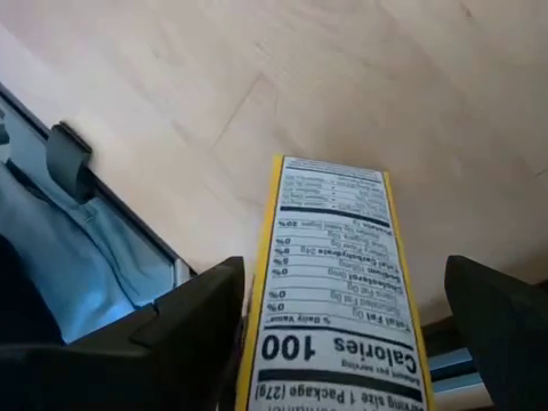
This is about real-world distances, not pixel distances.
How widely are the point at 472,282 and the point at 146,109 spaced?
168 mm

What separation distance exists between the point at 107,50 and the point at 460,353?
21.6cm

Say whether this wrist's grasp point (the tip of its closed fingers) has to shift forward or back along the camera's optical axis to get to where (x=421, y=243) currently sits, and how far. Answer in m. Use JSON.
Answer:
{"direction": "forward", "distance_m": 0.040}

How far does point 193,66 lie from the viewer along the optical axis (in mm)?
162

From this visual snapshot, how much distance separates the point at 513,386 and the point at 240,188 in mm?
140

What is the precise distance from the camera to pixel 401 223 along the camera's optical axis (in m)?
0.148

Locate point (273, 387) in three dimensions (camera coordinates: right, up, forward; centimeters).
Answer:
(0.0, -3.4, 6.9)

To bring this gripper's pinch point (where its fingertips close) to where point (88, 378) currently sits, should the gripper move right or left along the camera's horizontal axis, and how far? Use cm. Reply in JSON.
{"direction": "left", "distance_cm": 4.3}

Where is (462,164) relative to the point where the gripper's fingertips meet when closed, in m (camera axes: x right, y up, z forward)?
(0.044, 0.033, 0.014)

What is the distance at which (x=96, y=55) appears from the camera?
0.191 m

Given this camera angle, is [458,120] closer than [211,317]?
No

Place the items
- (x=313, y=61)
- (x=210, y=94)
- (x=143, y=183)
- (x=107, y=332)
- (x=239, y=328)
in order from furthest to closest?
(x=143, y=183) → (x=210, y=94) → (x=313, y=61) → (x=239, y=328) → (x=107, y=332)

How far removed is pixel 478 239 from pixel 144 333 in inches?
4.76

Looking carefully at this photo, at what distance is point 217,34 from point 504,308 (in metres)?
0.135

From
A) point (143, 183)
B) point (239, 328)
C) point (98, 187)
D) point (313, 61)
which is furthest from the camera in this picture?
point (98, 187)

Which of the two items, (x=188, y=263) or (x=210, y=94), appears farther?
(x=188, y=263)

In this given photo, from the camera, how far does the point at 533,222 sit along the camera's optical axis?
0.118 metres

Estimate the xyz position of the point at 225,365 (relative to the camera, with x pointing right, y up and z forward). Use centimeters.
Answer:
(-1.2, -3.9, 9.1)

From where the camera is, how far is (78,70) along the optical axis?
8.07 inches

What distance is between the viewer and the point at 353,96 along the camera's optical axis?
13.1 centimetres

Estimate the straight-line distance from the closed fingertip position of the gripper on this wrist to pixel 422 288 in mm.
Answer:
71

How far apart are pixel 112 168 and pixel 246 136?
0.112 metres

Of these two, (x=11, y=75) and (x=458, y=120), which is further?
(x=11, y=75)

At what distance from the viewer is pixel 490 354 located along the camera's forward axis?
8.0 cm

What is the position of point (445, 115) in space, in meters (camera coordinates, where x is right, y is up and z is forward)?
(0.057, 0.029, 0.117)

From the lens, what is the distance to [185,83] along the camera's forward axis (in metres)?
0.170

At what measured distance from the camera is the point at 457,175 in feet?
0.410
